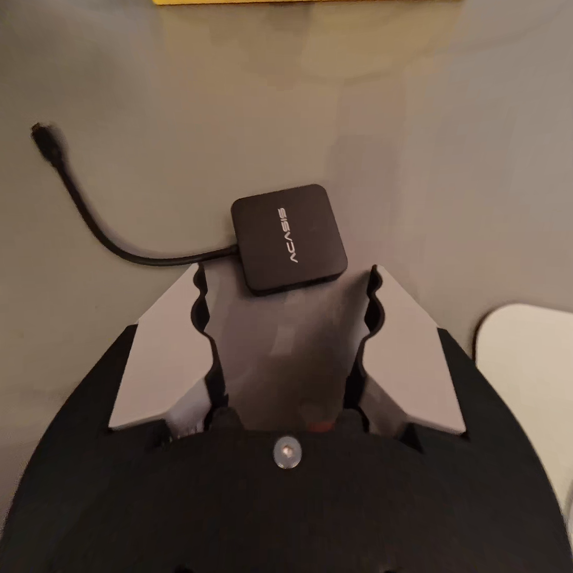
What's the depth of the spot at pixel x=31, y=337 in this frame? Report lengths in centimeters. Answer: Approx. 13.9 cm
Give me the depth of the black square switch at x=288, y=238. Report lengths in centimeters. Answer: Approx. 14.2 cm
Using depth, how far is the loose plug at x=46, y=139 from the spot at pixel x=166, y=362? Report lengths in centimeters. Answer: Approx. 20.4 cm
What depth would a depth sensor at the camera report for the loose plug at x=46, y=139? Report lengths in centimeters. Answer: Approx. 16.7 cm
